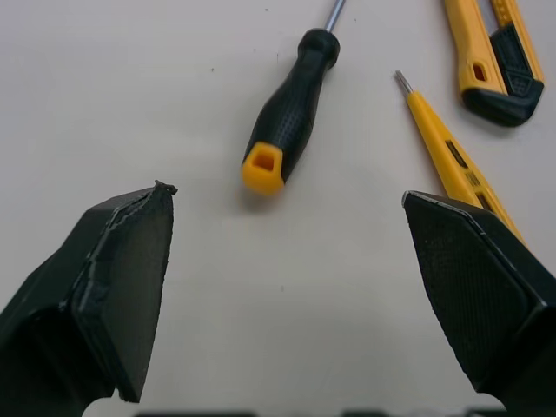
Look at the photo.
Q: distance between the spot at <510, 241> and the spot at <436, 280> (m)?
Looks like 0.023 m.

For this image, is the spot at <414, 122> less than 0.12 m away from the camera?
No

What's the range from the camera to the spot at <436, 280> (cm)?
8.3 cm from the camera.

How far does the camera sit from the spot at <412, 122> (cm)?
It's roughly 16.9 cm from the lens.

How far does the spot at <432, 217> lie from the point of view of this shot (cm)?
Roughly 8.4 cm.

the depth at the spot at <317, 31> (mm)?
182 mm or so.

